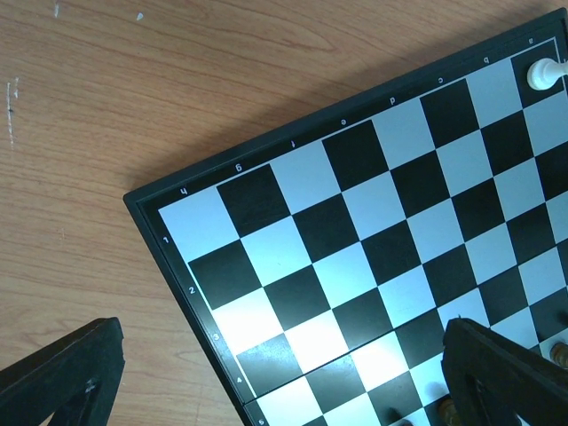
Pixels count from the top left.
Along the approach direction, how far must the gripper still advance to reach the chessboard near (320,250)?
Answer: About 10.3 centimeters
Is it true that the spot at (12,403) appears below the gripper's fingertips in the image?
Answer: Yep
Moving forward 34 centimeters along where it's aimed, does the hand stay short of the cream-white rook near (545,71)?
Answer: Nope
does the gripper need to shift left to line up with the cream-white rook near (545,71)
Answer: Nope
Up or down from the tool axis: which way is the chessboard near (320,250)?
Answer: Down
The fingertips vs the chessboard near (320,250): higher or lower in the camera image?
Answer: Lower
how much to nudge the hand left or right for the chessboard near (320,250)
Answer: Right 2.2 centimeters
